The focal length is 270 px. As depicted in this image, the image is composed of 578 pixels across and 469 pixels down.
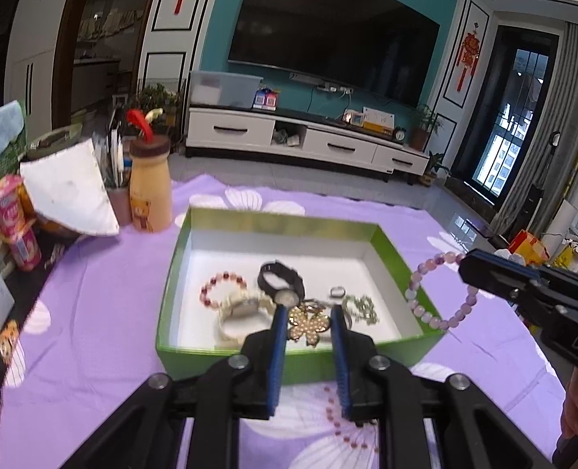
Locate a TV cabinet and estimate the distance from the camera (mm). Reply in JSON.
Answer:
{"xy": [303, 142], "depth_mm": 1870}

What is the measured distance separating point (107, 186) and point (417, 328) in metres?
0.48

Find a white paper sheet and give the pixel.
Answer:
(69, 195)

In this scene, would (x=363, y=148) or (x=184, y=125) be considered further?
(x=363, y=148)

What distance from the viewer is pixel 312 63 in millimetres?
1732

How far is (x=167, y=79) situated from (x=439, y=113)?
8.128ft

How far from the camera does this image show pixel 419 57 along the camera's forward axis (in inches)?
69.03

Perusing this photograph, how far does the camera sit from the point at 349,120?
206.0 cm

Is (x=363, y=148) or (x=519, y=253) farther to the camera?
(x=363, y=148)

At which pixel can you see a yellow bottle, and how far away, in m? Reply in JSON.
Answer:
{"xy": [150, 187], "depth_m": 0.341}

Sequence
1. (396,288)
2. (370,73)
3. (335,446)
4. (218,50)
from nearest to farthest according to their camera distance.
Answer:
(335,446), (396,288), (218,50), (370,73)

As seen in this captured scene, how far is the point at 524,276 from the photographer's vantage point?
0.10 m

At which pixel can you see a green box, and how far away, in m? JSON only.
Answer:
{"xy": [166, 316], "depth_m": 0.201}

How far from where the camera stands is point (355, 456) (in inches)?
6.79

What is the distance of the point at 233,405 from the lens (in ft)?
0.20

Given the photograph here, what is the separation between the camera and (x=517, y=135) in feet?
6.36

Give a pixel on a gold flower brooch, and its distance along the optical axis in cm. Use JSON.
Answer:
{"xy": [308, 327], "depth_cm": 12.0}

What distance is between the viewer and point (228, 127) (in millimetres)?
1681

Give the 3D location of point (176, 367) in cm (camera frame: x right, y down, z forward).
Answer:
(-9.3, 10.6, 18.1)

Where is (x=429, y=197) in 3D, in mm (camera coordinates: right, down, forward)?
(1331, -368, 2253)

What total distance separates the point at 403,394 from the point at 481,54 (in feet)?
10.65

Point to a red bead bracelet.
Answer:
[222, 286]

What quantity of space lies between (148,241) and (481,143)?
3330mm
